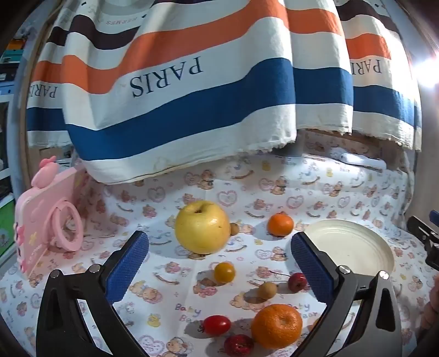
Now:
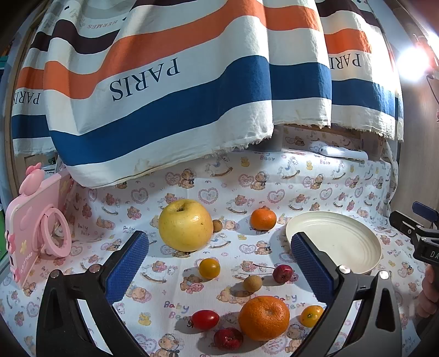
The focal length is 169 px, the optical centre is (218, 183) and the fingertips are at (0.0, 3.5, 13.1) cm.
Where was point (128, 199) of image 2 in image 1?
[144, 197]
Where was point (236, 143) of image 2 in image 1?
[260, 146]
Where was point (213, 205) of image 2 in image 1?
[231, 207]
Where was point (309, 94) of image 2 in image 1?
[331, 100]
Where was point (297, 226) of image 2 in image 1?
[313, 233]
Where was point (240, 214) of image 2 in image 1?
[258, 218]
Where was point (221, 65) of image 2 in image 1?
[245, 66]
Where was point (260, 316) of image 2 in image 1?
[274, 325]
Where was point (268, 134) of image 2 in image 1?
[291, 138]
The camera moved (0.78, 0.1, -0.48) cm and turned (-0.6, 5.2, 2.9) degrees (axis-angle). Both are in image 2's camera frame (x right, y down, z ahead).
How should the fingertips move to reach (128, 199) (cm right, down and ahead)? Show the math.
In image 1: (144, 197)
Lens distortion: too large to triangulate
Estimated depth ≈ 29.2 cm
Right of the camera ≈ -17.5 cm
Down from the camera ≈ 3.2 cm
From the fingertips = (right, down, depth) - fingertips = (-17.5, 3.2, 29.2) - (0.0, 3.5, 13.1) = (-17.5, -0.3, 16.1) cm
Between the fingers? no
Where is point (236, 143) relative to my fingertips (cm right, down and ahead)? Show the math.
In image 1: (260, 146)
Lens distortion: small
Corrected for the turn = (260, 146) rotated by (0.6, -5.2, -2.9) degrees = (242, 143)
Disparity in x = 242 - 236 = 6 px, too small to triangulate
Estimated depth ≈ 19.9 cm
Right of the camera = (x - centre x) · depth / focal length = (236 - 218) · 19.9 / 169 = 2.1 cm
Down from the camera = (y - centre y) · depth / focal length = (143 - 183) · 19.9 / 169 = -4.7 cm
From the fingertips = (right, down, depth) - fingertips = (2.1, -4.7, 19.9) - (0.0, 3.5, 13.1) = (2.1, -8.2, 6.8) cm
Between the fingers? no
